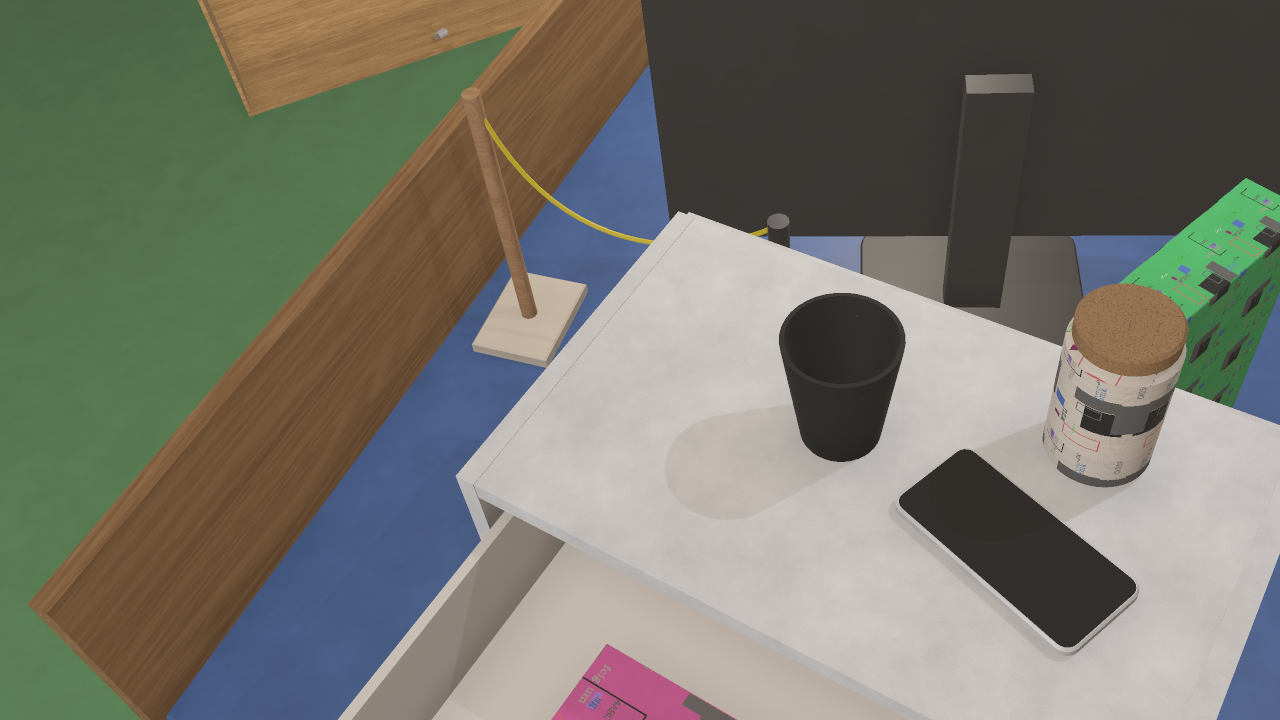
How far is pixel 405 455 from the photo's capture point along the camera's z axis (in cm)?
123.5

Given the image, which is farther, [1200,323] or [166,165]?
[166,165]

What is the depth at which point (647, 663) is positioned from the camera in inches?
35.32

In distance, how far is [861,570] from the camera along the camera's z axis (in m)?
0.78

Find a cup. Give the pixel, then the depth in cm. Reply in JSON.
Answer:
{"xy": [841, 355], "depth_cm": 83.5}

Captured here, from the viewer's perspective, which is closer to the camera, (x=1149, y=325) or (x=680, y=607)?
(x=1149, y=325)

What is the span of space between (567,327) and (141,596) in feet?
1.63

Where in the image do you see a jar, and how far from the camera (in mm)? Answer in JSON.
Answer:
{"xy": [1114, 384], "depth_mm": 716}

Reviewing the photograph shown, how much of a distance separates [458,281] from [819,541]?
2.092ft

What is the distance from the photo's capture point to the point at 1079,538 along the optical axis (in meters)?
0.77

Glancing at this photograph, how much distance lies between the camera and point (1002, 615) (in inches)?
29.48

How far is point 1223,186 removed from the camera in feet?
3.74

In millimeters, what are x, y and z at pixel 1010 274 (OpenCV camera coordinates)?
(380, -88, 1284)

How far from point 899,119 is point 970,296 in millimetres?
221

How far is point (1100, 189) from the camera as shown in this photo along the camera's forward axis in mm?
1159

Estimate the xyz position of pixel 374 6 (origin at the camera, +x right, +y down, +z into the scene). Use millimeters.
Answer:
(-580, -772, 2736)

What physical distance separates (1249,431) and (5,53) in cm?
289.1

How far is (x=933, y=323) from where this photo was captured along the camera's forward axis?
0.90 m

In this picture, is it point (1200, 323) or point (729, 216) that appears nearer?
point (1200, 323)
